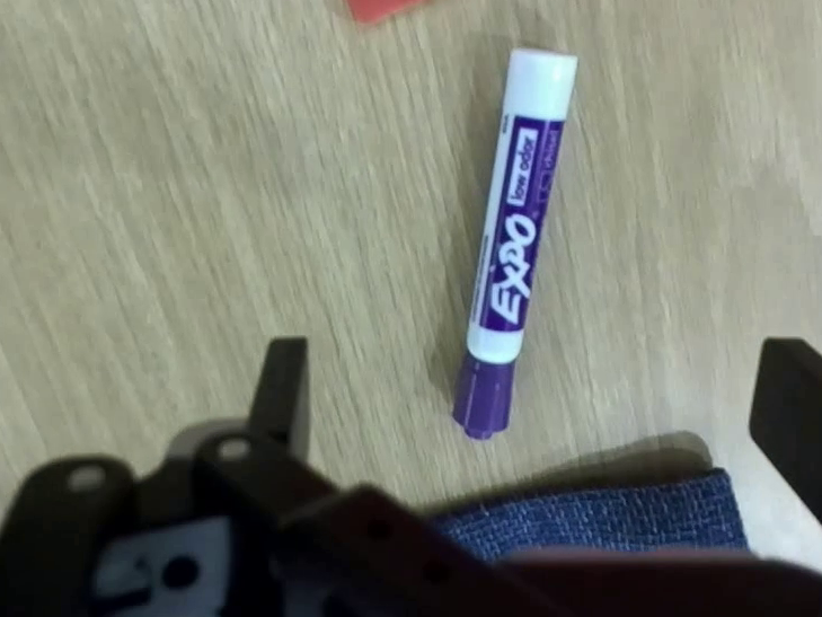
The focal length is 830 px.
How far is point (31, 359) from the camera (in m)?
0.260
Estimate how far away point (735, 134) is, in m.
0.244
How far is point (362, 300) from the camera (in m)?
0.257
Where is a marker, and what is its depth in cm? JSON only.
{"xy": [540, 70], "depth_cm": 21.8}
